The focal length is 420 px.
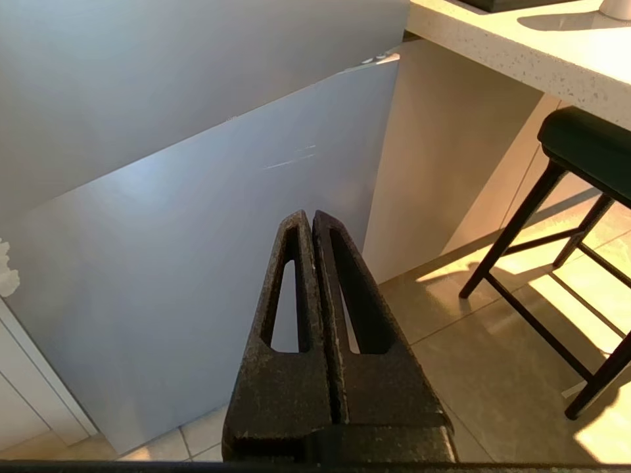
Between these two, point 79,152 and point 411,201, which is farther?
point 411,201

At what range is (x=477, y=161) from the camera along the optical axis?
1.07 m

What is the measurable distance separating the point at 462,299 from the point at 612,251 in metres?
0.61

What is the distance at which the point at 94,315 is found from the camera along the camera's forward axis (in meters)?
0.61

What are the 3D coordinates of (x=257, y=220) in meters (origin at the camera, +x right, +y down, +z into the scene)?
(-0.094, -0.026, 0.674)

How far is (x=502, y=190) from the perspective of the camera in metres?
1.24

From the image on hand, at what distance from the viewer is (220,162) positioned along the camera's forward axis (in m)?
0.57

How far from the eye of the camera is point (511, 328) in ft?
4.15

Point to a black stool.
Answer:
(608,198)

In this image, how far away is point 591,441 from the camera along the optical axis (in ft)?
3.51

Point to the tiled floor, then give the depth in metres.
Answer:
(510,368), 1.177 metres

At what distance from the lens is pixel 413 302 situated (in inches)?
50.78

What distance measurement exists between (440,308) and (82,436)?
100.5 centimetres

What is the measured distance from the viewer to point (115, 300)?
0.61m

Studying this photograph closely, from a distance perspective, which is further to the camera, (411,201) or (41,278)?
(411,201)

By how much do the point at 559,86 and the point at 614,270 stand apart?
1021 mm

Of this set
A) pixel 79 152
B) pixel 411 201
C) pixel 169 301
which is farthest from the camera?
pixel 411 201

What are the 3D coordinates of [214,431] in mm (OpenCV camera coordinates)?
(-238, 459, 975)

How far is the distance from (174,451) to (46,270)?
61.2 centimetres
